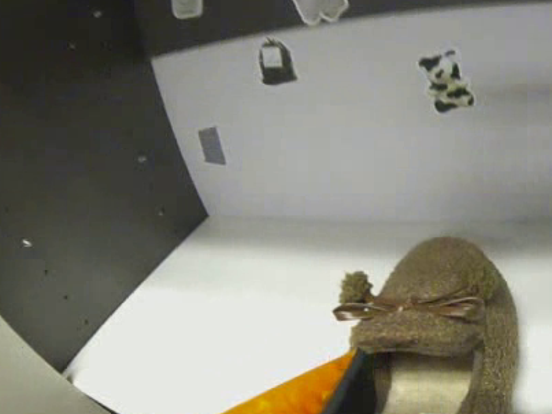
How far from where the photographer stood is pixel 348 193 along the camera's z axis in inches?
16.28

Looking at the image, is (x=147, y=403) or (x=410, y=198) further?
(x=410, y=198)

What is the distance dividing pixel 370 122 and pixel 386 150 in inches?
1.23

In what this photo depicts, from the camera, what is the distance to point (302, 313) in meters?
0.350

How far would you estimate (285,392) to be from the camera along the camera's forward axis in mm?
129

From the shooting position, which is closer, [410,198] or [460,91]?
[460,91]

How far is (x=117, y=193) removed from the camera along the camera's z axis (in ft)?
1.329

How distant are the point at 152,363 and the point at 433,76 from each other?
0.354 m

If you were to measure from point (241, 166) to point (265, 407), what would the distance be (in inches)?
13.78

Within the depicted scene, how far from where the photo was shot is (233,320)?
1.212ft

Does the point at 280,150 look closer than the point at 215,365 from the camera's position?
No

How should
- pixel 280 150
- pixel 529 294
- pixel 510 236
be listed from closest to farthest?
pixel 529 294, pixel 510 236, pixel 280 150

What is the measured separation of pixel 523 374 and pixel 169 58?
0.424m

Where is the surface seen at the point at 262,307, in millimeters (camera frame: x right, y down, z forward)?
(-17, 97, 373)

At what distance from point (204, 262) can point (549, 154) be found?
0.355 m

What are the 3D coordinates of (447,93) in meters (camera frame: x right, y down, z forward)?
(0.127, -0.097, 0.301)

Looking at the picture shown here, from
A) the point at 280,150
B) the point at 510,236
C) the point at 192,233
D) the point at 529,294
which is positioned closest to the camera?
the point at 529,294

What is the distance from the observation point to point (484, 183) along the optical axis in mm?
337

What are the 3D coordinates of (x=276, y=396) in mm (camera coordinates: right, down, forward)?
(-6, 66, 127)

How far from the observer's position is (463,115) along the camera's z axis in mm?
305

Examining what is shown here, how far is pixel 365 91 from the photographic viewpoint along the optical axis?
33.5 cm

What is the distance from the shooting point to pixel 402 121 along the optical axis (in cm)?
33.6

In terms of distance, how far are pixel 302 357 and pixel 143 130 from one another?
280 millimetres
